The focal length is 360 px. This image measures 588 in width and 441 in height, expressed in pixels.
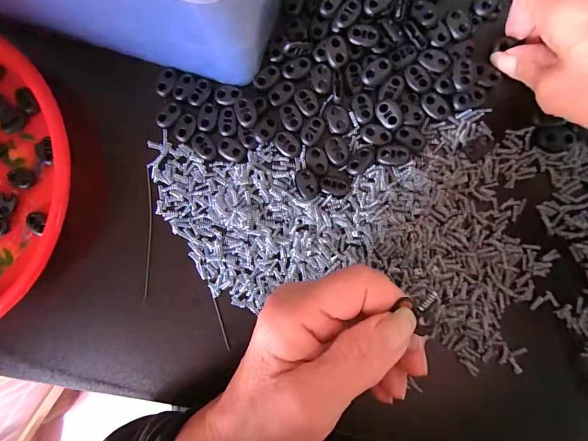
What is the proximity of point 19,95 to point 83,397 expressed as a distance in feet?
3.503

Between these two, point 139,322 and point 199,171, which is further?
point 139,322

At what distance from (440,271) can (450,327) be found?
0.038 meters

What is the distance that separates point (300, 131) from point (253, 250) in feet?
0.299

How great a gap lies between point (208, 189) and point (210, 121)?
0.050 m

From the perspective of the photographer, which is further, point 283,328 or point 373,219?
point 373,219

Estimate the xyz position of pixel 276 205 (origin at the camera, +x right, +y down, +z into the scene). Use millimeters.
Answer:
(-13, -11, 252)

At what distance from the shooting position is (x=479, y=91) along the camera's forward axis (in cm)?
25.1

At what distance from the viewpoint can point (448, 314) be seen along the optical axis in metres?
0.243

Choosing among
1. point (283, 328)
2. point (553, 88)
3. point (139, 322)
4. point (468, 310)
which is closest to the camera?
point (283, 328)

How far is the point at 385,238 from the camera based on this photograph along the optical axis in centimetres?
24.4

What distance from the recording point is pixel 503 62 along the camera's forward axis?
0.245 meters

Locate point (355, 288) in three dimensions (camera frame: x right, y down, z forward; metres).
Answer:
(0.027, 0.030, 0.160)

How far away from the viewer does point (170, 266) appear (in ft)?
1.104

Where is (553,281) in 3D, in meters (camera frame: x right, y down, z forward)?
(0.167, 0.040, 0.246)

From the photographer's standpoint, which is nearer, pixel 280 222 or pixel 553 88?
pixel 553 88

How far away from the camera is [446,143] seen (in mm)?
252

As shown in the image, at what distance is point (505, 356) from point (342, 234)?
0.130 meters

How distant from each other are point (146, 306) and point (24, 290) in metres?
0.102

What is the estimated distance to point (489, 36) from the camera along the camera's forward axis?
10.15 inches

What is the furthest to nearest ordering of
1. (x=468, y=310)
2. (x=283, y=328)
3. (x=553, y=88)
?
(x=468, y=310) → (x=553, y=88) → (x=283, y=328)

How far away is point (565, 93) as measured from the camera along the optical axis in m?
0.195

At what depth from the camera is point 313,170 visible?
24.9 centimetres
